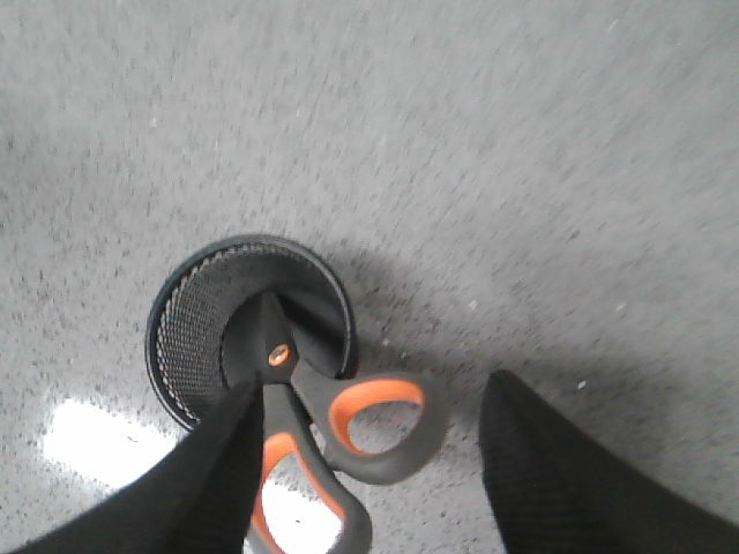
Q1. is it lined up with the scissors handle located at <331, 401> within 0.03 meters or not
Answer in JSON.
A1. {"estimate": false}

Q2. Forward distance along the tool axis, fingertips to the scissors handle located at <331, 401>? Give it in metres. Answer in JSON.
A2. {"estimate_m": 0.074}

